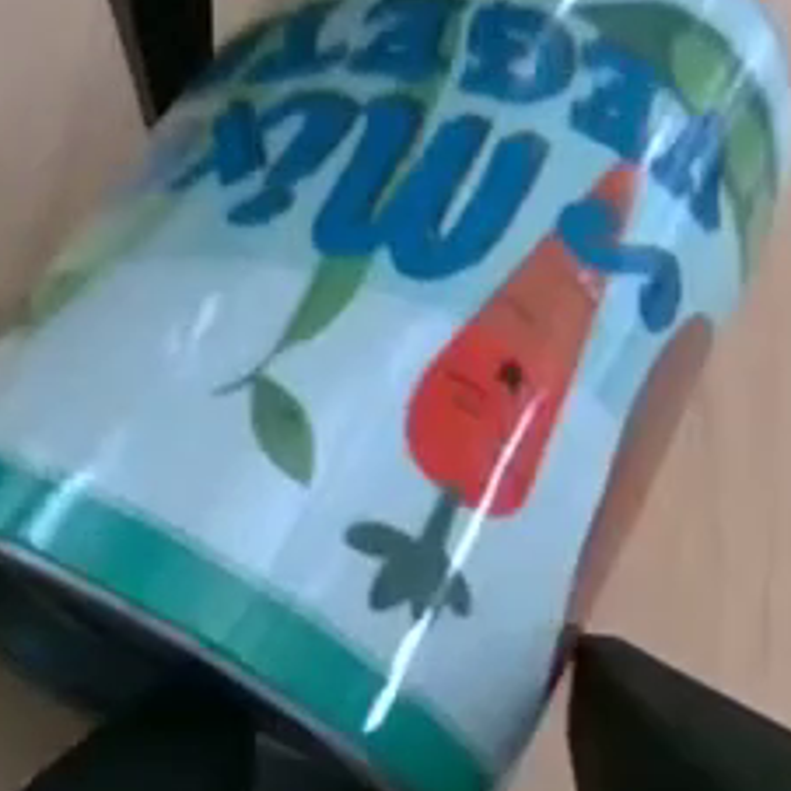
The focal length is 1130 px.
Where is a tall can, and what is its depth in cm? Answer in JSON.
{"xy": [260, 470], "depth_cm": 8.2}
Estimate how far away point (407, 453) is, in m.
0.084
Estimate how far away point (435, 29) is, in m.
0.097
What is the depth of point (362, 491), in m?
0.083
